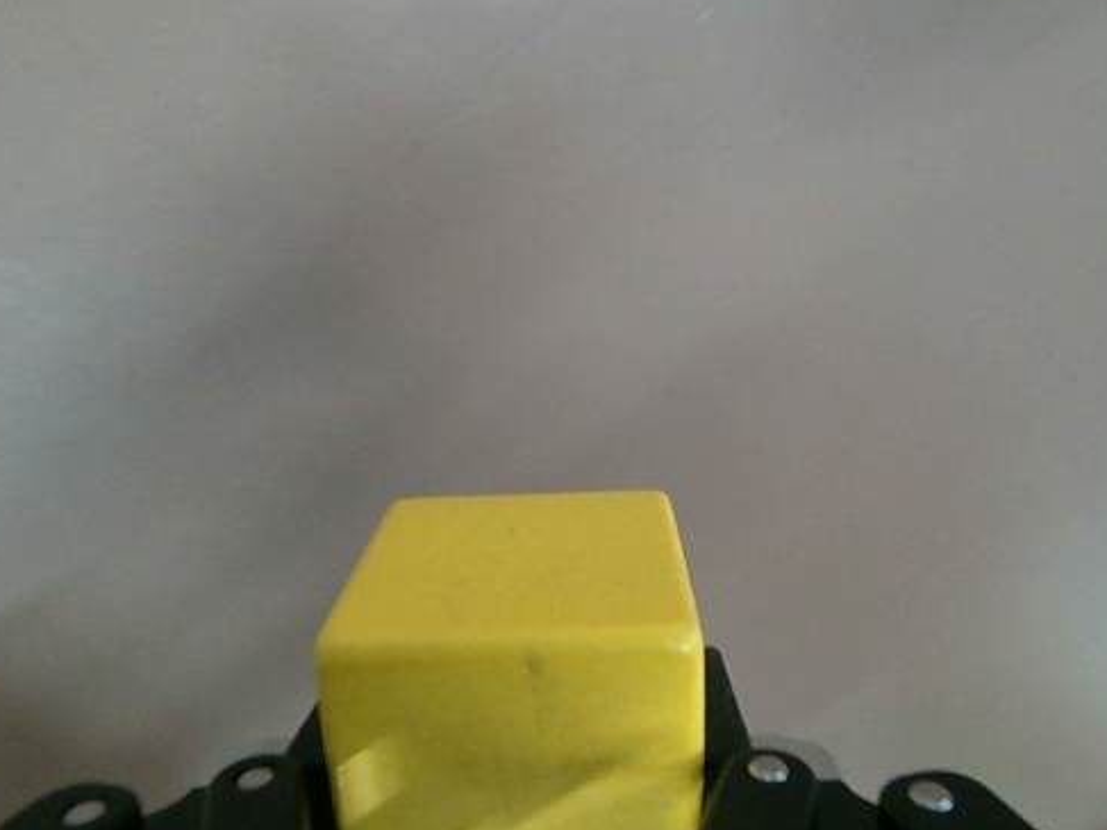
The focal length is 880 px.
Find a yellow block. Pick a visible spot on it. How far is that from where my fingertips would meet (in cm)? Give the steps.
Where the fingertips would meet: at (534, 687), depth: about 16.4 cm
Yellow block: at (512, 637), depth: about 11.2 cm
Ahead = object depth - fingertip depth = 11.2 - 16.4 = -5.2 cm
Right of the fingertips: about 0.1 cm
Down from the fingertips: about -2.5 cm
Total distance = sqrt(ahead^2 + right^2 + down^2) = sqrt((-5.2)^2 + 0.1^2 + (-2.5)^2) = 5.8 cm
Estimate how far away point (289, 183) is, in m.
0.345
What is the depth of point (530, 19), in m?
0.331
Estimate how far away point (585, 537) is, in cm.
13.7
